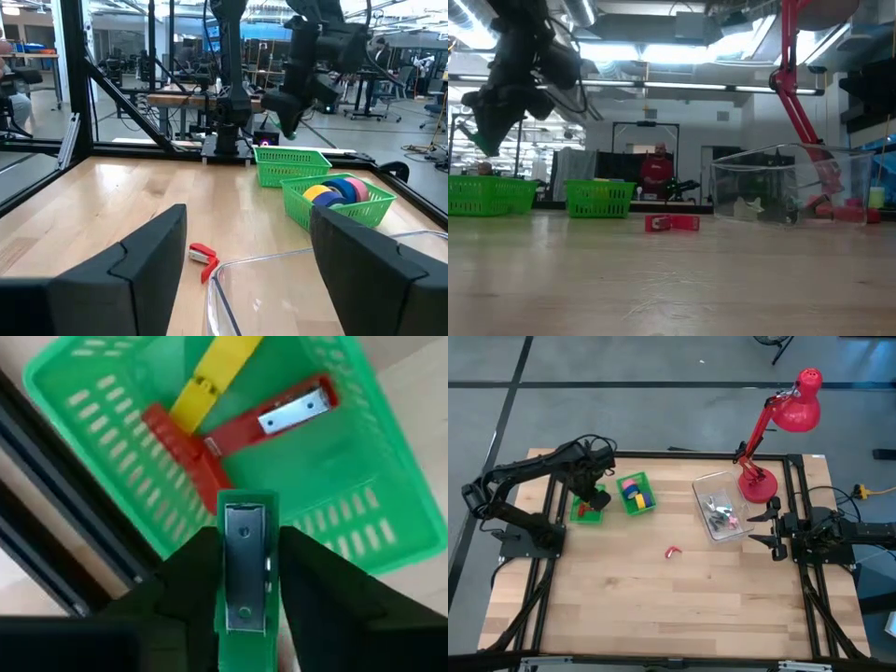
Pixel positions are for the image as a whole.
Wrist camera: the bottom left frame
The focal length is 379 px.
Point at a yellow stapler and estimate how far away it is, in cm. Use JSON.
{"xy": [213, 363], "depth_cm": 17.4}
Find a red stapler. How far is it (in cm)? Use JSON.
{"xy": [272, 422], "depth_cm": 18.4}
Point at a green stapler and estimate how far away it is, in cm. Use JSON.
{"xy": [245, 544], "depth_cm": 9.8}
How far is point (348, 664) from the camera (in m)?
0.063
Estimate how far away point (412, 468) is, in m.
0.138
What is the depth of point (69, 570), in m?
0.249
